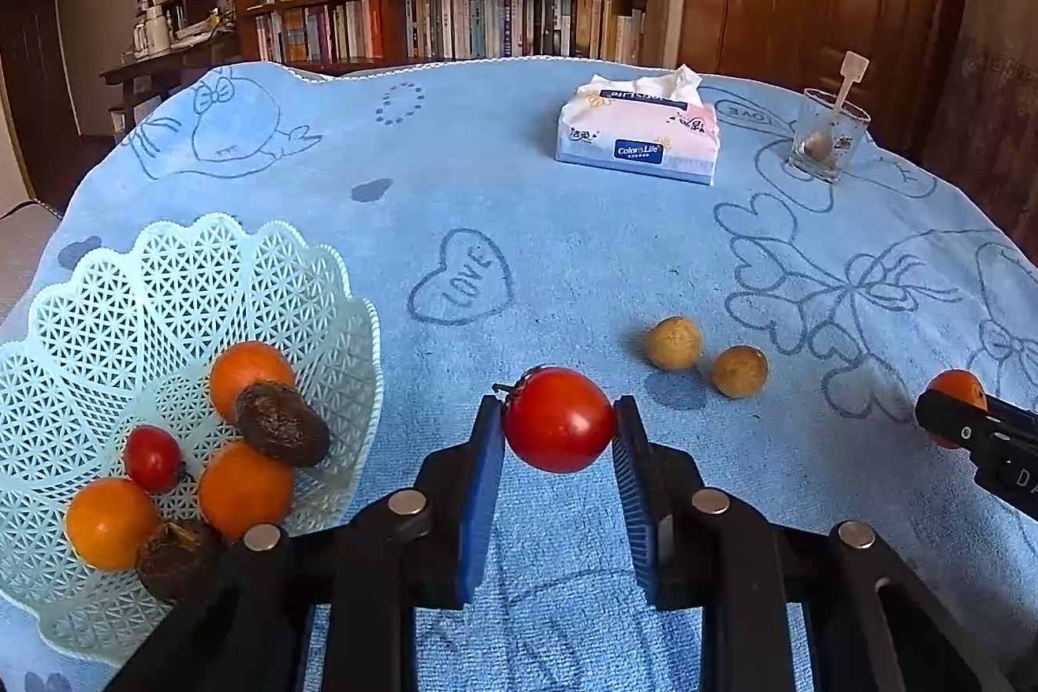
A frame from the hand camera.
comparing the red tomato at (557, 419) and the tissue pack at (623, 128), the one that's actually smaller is the red tomato.
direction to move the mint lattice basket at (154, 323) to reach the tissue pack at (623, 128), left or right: right
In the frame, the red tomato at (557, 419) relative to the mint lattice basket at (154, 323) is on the right.
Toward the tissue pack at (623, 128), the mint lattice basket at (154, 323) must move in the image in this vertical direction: up.
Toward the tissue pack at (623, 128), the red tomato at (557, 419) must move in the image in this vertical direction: up.
